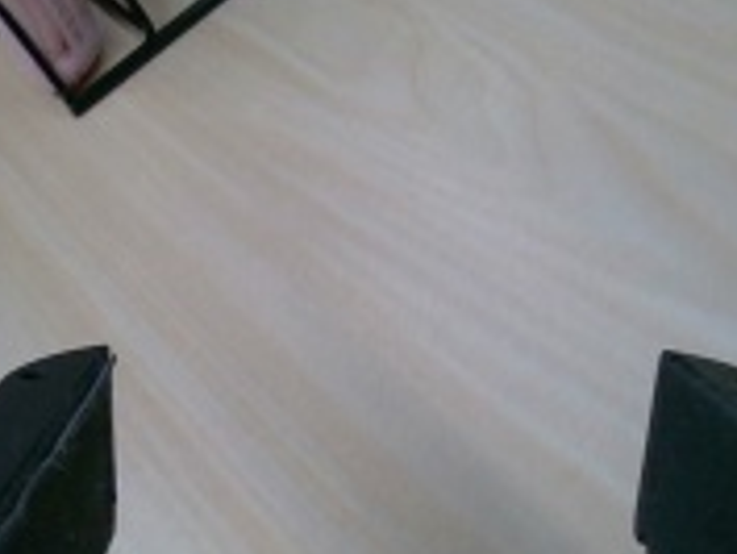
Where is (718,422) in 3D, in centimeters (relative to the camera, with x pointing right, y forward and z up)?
(3.3, 8.8, -1.4)

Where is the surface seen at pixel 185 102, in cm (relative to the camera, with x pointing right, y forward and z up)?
(-5.4, 26.7, 5.1)

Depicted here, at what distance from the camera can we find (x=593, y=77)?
23.4 centimetres

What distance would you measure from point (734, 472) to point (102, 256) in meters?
0.190

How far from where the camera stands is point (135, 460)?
20.4cm

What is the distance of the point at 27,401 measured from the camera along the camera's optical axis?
85 millimetres

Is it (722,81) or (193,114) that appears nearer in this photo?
(722,81)

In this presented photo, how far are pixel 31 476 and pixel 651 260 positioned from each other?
15.8 centimetres

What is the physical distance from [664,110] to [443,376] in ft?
0.277

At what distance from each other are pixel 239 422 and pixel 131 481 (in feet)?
0.093

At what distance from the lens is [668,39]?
0.769 feet

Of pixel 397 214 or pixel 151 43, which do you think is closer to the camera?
pixel 397 214

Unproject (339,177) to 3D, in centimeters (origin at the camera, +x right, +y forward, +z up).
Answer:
(-0.8, 23.6, 2.5)

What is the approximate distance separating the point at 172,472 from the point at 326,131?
101 millimetres

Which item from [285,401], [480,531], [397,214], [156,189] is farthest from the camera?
[156,189]

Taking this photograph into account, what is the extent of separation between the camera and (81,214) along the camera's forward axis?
25.1 cm

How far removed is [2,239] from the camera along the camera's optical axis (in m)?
0.254

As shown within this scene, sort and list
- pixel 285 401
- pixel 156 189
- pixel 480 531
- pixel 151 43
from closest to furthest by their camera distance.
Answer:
1. pixel 480 531
2. pixel 285 401
3. pixel 156 189
4. pixel 151 43

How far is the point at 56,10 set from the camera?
26.3 centimetres

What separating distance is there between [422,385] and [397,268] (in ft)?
0.104

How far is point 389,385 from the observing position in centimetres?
20.0

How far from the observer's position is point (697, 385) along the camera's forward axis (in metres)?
0.093

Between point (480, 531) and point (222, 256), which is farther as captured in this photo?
point (222, 256)
